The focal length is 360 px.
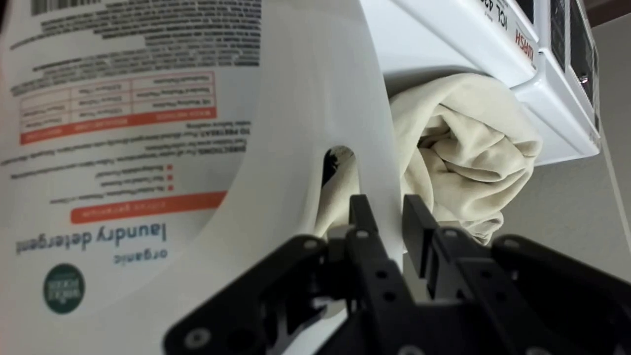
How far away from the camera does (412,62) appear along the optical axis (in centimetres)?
32.5

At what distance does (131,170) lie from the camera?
0.534 ft

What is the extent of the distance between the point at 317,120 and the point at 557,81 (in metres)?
0.44

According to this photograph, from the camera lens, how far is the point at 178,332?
0.274 feet

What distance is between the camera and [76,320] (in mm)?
154

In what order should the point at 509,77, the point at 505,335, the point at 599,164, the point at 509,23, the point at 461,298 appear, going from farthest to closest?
the point at 599,164 → the point at 509,77 → the point at 509,23 → the point at 461,298 → the point at 505,335

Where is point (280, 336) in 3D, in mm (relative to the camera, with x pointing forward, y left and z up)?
(102, 11, -44)

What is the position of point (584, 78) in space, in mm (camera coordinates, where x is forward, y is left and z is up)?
(674, -496, 188)

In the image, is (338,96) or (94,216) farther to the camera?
(338,96)

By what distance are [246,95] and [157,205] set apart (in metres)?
0.07

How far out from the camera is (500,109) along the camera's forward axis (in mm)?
408

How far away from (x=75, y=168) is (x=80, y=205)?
1.7 cm

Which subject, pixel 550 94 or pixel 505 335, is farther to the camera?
pixel 550 94

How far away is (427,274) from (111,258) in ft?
0.43

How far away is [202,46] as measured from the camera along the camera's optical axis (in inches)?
6.87

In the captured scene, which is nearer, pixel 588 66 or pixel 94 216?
pixel 94 216

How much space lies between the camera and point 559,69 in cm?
46.9

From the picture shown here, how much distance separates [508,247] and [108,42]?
0.19 m

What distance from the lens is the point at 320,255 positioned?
11.5 cm

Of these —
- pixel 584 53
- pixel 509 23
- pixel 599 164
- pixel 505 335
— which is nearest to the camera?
pixel 505 335

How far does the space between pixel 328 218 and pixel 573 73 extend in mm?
487

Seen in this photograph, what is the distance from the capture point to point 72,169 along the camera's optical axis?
0.16 metres

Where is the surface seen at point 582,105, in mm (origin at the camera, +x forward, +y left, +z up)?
(643, -469, 131)
